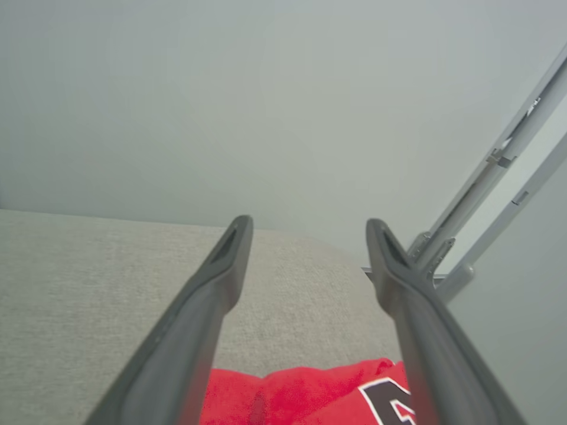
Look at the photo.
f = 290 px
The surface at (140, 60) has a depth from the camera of 430 mm.
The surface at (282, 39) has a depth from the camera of 446 mm.
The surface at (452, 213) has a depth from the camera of 779 mm.
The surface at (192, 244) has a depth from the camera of 310 mm.
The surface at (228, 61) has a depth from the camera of 452 mm.
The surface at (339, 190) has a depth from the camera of 644 mm.
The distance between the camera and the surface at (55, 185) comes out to 518 mm.
